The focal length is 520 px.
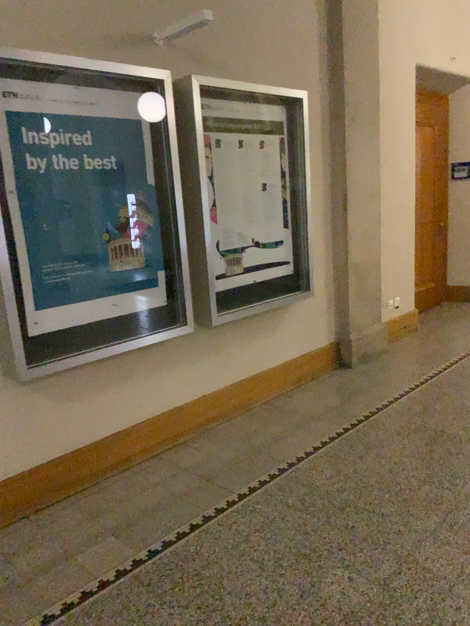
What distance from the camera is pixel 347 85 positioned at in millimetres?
4207

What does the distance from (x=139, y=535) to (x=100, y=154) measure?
1.89 metres

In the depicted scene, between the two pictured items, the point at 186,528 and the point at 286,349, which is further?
the point at 286,349

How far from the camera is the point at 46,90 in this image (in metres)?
2.47

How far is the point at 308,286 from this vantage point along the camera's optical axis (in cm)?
407

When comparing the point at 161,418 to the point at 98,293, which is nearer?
the point at 98,293

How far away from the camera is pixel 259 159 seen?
358cm

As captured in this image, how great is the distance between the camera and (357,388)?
3.97 m

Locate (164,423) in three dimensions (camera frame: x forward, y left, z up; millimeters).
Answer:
(3234, 437, -731)

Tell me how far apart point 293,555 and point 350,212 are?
290 cm

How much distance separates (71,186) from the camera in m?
2.60

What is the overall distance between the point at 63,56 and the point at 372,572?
2.72 metres

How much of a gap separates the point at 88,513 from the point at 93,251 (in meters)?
1.33

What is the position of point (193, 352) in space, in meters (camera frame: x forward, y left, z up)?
(3.41, 0.27, -0.30)

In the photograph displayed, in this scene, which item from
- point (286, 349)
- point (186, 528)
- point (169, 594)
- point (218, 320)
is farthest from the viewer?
point (286, 349)

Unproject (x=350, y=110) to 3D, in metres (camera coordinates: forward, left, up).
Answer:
(4.24, -0.95, 1.61)

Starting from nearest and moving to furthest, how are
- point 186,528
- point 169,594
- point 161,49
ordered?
1. point 169,594
2. point 186,528
3. point 161,49

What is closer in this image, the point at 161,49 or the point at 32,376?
the point at 32,376

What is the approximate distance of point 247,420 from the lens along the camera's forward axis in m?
3.56

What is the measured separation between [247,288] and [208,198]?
27.5 inches

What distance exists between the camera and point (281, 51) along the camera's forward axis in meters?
3.72

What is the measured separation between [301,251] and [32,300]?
2.14m

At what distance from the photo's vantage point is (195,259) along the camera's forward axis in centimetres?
318
